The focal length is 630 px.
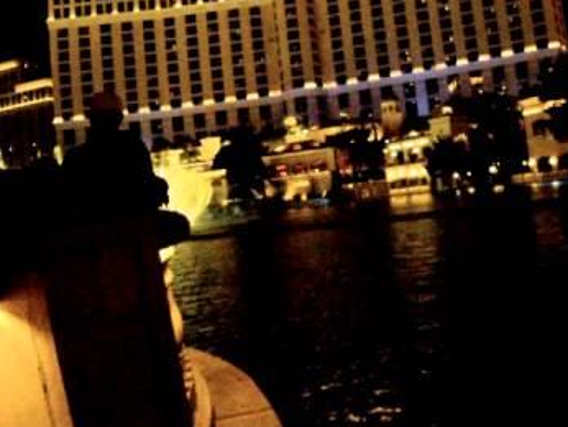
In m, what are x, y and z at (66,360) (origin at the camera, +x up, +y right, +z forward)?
(-0.76, -1.11, 3.52)

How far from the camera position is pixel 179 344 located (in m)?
4.40

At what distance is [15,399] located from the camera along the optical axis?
3.67 m

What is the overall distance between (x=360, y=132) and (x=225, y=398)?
72.4 meters

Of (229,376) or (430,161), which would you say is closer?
(229,376)

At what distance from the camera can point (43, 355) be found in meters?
3.58

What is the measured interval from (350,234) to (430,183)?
43816mm

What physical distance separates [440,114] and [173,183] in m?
68.3

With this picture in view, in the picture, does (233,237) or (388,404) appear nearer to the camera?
(388,404)

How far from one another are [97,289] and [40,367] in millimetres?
488

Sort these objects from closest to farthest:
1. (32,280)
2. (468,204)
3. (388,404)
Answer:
(32,280) → (388,404) → (468,204)

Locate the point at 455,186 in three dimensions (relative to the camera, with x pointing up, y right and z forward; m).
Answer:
(2.53, 16.17, 57.79)

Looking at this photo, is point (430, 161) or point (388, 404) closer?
point (388, 404)

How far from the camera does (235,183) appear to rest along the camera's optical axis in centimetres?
7262

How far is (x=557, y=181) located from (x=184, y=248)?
28.1 metres

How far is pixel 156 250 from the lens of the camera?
384 centimetres

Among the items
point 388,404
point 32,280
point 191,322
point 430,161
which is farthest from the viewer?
point 430,161

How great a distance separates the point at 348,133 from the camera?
79198mm

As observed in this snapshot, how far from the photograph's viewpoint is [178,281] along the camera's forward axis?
17835mm

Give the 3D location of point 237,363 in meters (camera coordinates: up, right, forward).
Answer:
(-1.88, -0.56, 8.18)

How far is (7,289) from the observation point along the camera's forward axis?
11.9ft

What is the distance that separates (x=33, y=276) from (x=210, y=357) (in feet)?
14.2

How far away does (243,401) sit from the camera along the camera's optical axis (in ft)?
18.3
